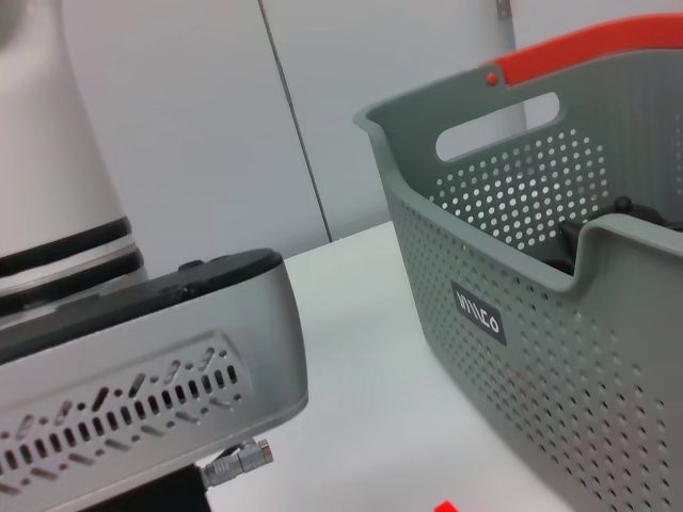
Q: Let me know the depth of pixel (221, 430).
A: 17.8 centimetres
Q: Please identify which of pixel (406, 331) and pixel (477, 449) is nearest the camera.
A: Pixel (477, 449)
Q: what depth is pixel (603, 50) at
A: 51.4 centimetres
